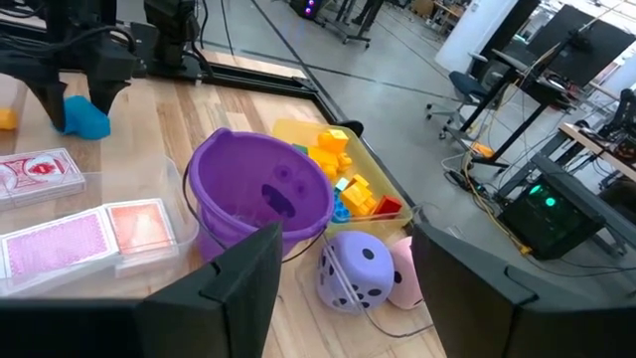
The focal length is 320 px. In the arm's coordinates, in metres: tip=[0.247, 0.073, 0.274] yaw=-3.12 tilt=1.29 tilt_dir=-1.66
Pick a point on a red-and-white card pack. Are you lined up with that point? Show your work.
Red-and-white card pack: pixel (41, 175)
Going straight down, the gripper lands: below the image
Offset right in the image ≈ -0.258 m
Offset up in the image ≈ 0.226 m
Image right, in the arm's axes = (cos(yaw), sin(yaw)) = (cos(-3.12), sin(-3.12)) = (-1.000, -0.022)
Image up, in the arm's axes = (-sin(yaw), cos(yaw)) = (0.022, -1.000)
Move = offset right × image right + offset up × image up = -0.258 × (-1.000, -0.022) + 0.226 × (0.022, -1.000) = (0.263, -0.220) m
Target = tip + move = (0.247, 0.073) + (0.263, -0.220) = (0.510, -0.147) m
Length of the move = √(0.263² + (-0.220)²) = 0.343 m
Lined up (within 0.02 m)? 0.343 ≥ 0.02, so no
